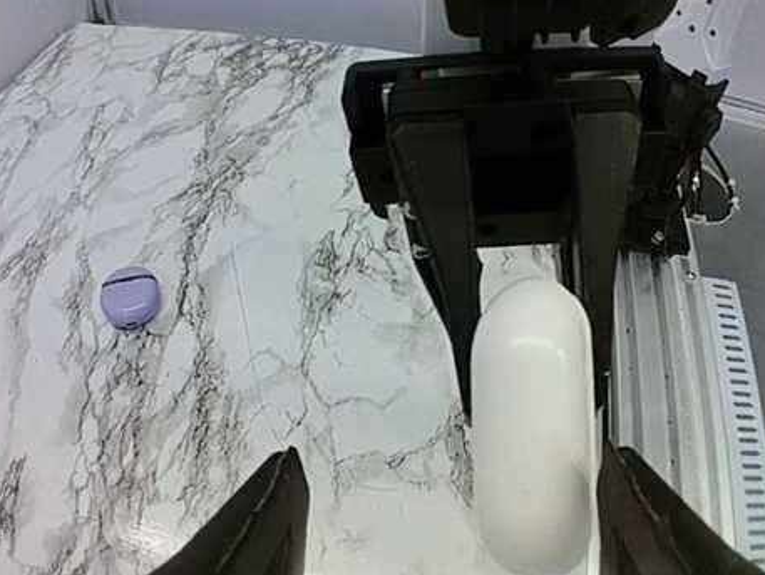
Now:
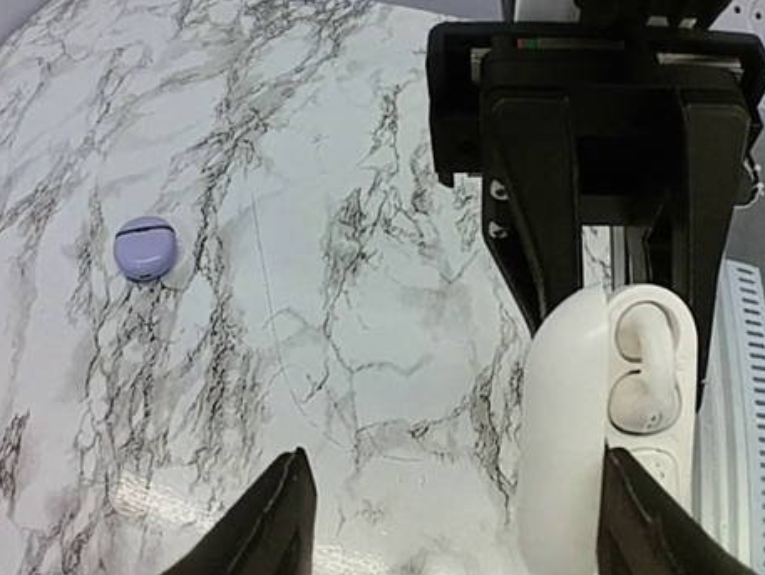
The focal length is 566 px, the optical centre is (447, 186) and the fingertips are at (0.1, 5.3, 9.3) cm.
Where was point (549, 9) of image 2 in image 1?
[452, 41]
